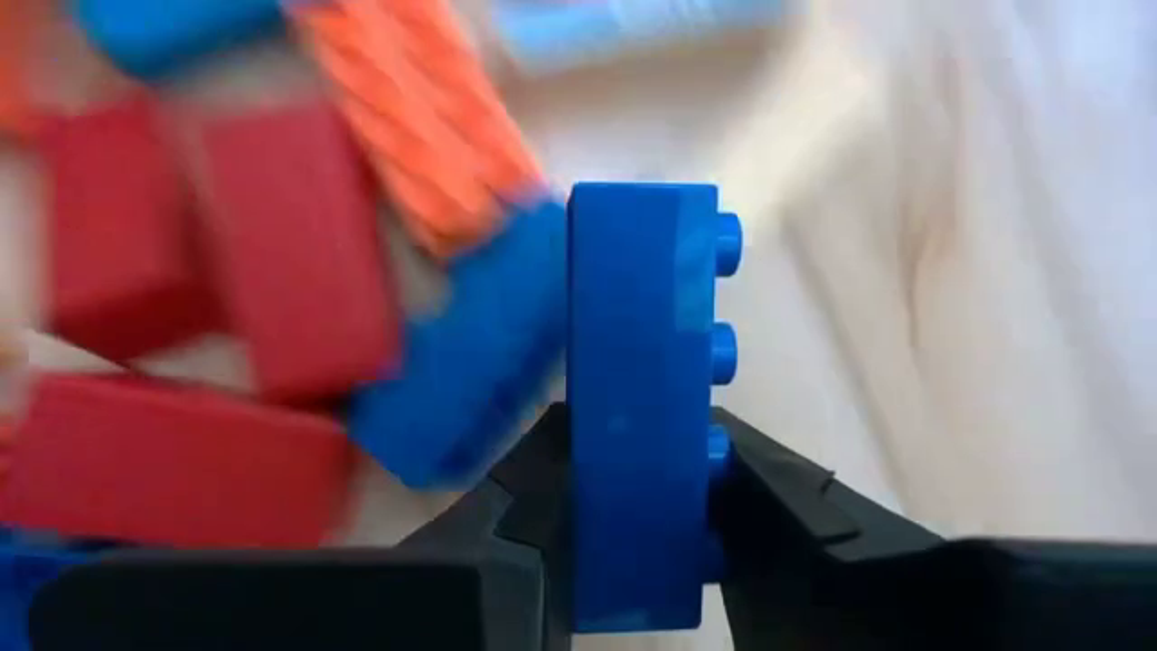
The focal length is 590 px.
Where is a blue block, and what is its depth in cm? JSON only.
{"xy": [657, 241], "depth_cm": 7.7}
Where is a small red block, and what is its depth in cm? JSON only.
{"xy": [131, 304], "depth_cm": 11.8}
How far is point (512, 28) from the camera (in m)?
0.127
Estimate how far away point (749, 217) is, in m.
0.140
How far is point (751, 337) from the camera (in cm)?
15.5
